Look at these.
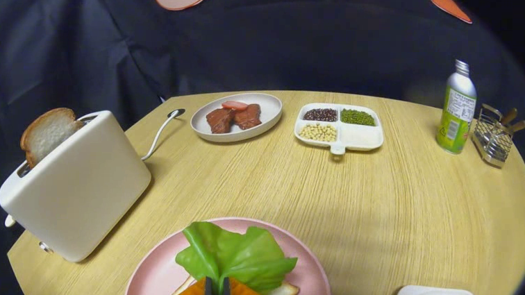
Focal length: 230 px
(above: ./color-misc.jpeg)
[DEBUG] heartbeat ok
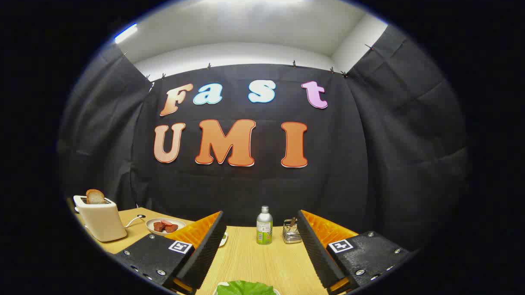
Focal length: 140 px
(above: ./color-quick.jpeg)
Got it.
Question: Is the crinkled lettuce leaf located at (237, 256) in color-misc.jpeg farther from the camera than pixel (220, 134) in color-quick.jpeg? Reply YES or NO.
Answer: NO.

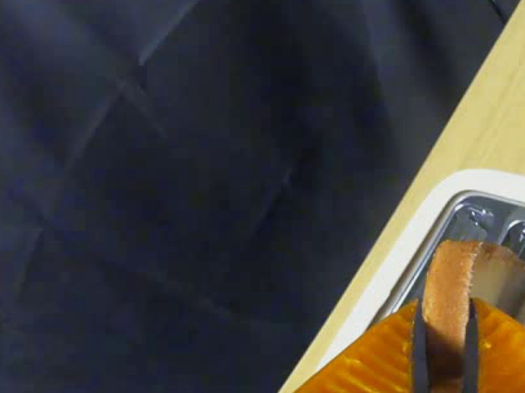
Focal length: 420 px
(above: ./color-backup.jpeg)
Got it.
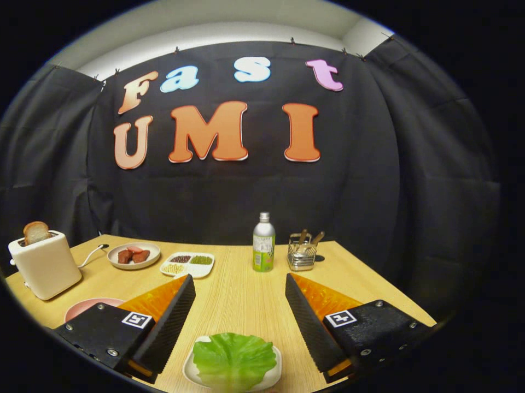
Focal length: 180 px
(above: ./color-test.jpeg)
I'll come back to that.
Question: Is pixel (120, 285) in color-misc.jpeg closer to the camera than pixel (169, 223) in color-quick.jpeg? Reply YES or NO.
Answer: YES.

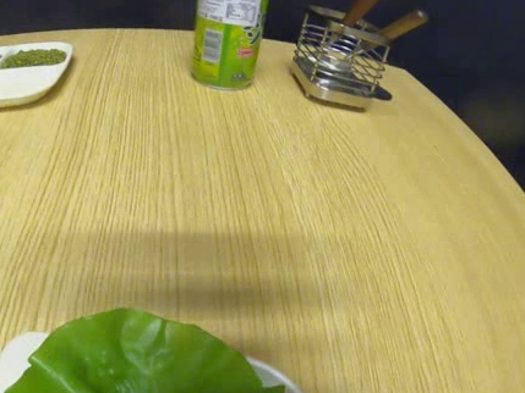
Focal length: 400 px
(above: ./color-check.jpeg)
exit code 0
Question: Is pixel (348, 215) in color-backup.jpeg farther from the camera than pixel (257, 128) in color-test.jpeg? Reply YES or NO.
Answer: YES.

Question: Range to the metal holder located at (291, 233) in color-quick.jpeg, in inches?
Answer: 16.7 in.

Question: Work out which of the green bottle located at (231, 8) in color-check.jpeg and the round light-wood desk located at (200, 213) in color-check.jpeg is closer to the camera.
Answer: The round light-wood desk.

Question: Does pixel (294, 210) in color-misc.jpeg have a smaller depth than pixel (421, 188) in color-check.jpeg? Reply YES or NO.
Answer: YES.

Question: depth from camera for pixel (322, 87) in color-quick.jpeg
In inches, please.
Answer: 37.3 in.

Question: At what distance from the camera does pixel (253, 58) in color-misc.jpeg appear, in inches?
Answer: 28.6 in.

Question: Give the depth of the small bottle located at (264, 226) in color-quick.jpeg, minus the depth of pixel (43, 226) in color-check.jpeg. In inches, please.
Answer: 8.2 in.

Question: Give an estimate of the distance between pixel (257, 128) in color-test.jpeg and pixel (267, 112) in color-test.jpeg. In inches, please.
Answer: 4.1 in.

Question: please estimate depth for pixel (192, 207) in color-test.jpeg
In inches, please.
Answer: 30.4 in.

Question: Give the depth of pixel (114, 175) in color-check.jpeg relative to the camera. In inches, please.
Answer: 10.0 in.

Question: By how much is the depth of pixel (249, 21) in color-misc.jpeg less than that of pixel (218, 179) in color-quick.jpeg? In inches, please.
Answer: 6.1 in.

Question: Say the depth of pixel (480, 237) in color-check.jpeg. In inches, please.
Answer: 11.9 in.

